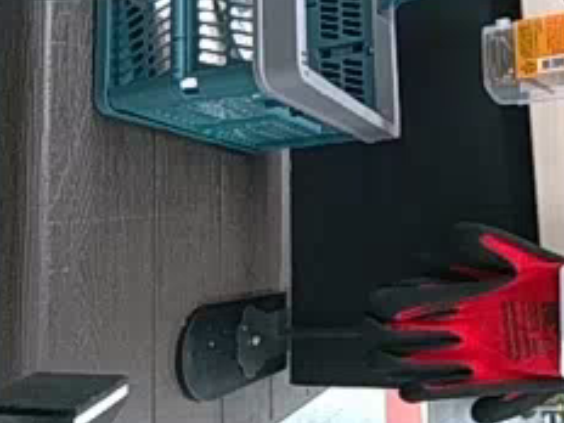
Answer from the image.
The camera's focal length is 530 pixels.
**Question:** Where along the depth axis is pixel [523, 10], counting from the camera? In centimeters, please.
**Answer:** 44.2 cm

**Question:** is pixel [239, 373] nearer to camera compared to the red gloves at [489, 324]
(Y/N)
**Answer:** N

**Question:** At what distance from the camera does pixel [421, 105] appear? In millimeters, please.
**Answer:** 512 mm

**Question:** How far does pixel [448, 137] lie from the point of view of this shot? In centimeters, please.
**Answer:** 49.7 cm

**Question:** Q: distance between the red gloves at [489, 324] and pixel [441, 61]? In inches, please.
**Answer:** 10.8 in

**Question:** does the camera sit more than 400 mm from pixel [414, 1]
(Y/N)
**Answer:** Y

